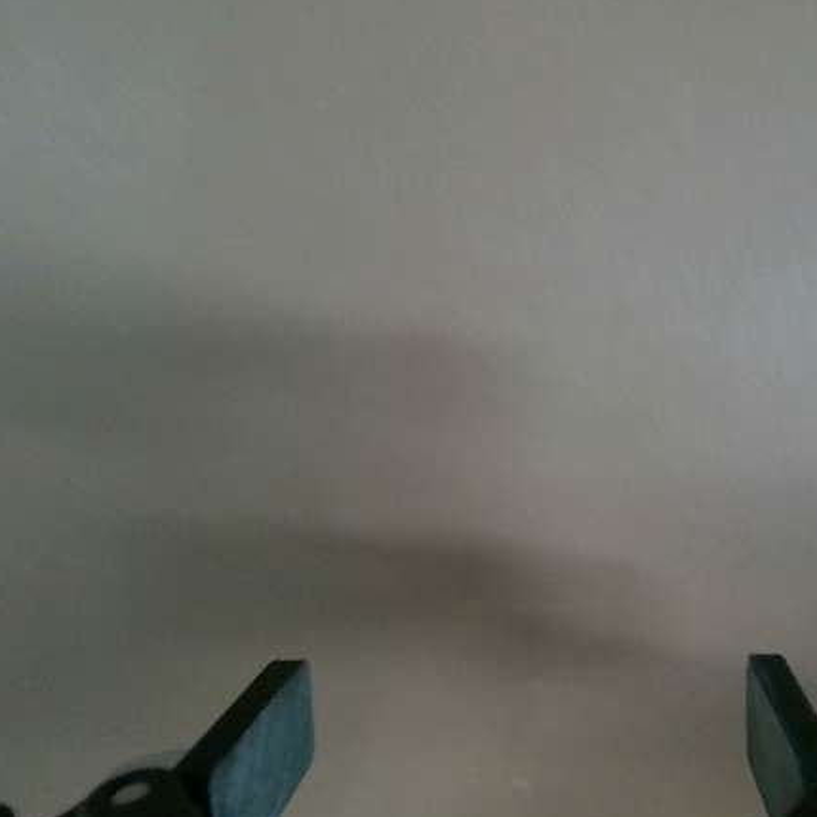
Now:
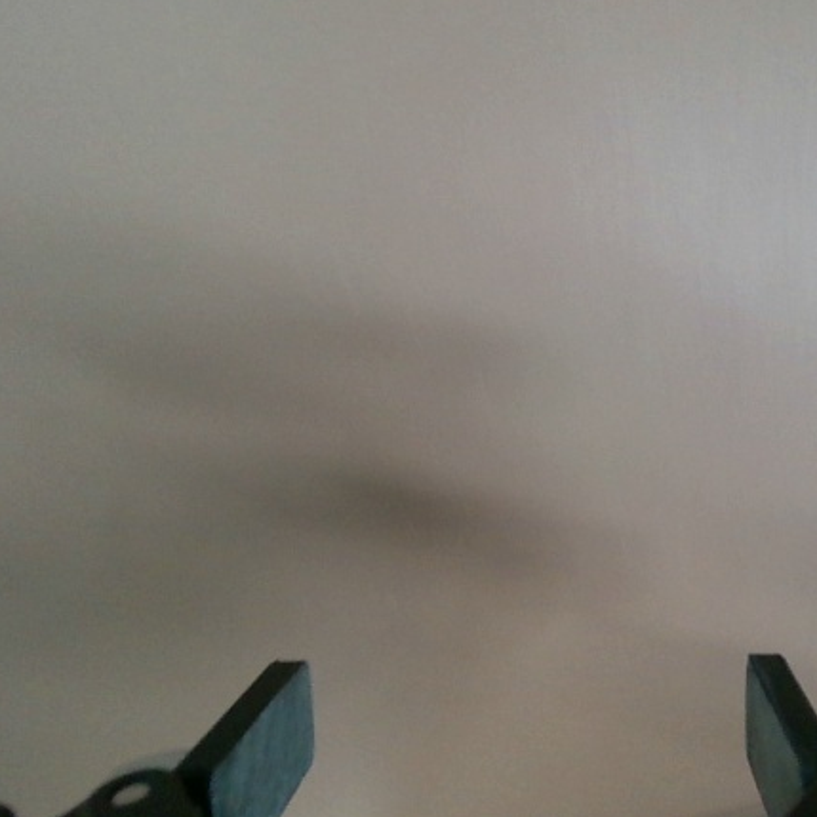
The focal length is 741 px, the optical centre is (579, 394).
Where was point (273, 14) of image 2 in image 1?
[420, 502]
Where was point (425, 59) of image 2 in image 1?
[583, 525]
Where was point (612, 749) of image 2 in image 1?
out of view
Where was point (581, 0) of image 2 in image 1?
[742, 443]
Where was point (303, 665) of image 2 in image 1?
on the gripper
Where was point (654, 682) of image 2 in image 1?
out of view
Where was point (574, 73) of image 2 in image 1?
[738, 515]
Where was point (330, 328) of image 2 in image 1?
[496, 807]
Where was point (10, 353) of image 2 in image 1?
out of view
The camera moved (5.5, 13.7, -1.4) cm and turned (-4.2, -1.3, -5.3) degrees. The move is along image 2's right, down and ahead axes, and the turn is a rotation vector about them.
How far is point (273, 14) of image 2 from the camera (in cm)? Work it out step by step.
In image 1: (420, 502)
Lens distortion: small
Corrected for the turn = (420, 502) rotated by (4.2, 1.3, 5.3) degrees = (432, 433)
Disparity in y = 433 - 14 = 419 px
Pixels from centre = 433 - 394 = 39 px
Depth = (focal length * move down - pixels from centre * move ahead) / disparity = (741 * 13.7 - 39 * (-1.4)) / 419 = (10151.7 - (-54.6)) / 419 = 10206.3 / 419 = 24.4 cm
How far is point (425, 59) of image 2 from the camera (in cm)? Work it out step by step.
In image 1: (583, 525)
Lens distortion: small
Corrected for the turn = (583, 525) rotated by (4.2, 1.3, 5.3) degrees = (590, 470)
Disparity in y = 470 - 59 = 411 px
Pixels from centre = 470 - 394 = 76 px
Depth = (focal length * move down - pixels from centre * move ahead) / disparity = (741 * 13.7 - 76 * (-1.4)) / 411 = (10151.7 - (-106.4)) / 411 = 10258.1 / 411 = 25.0 cm
